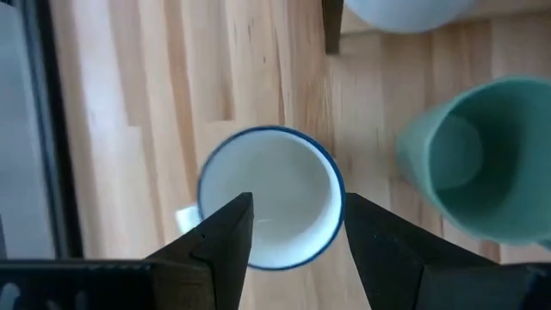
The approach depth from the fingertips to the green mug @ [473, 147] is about 121 millimeters.
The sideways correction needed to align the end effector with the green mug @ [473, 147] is 152 millimeters to the right.
